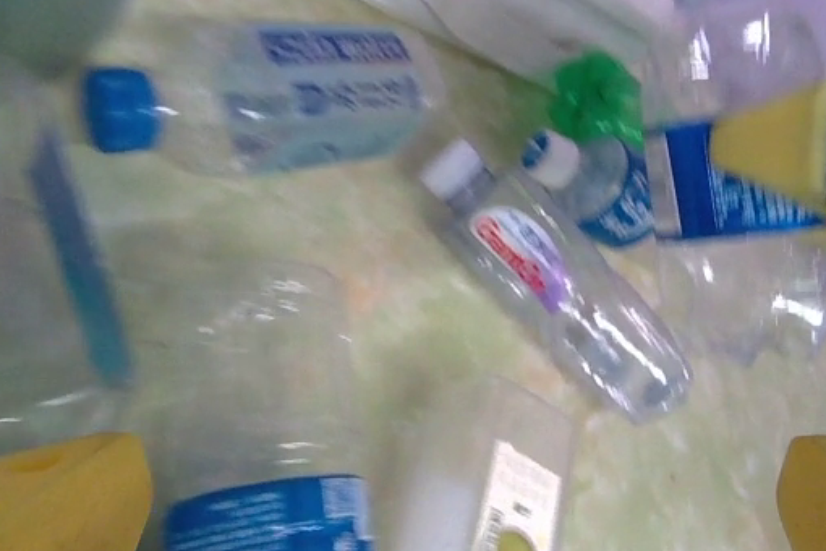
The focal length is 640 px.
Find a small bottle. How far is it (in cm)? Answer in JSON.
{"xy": [507, 229], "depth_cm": 32.0}
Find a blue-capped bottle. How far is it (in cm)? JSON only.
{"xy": [752, 268], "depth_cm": 22.0}
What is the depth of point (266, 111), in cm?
25.2
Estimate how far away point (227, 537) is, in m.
0.18
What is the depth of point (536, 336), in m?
0.36
